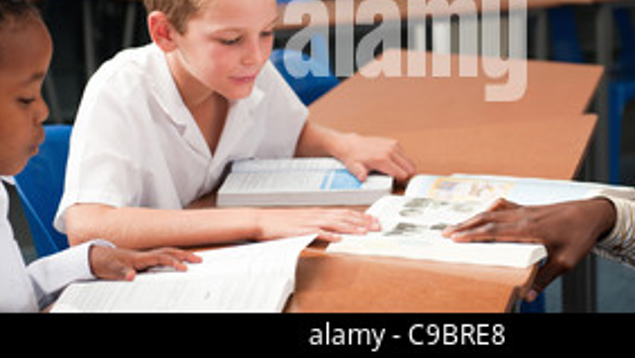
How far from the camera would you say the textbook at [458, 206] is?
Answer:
about 223.6 centimeters
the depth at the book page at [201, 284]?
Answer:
about 192.9 centimeters
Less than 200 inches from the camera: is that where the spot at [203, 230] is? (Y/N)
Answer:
Y
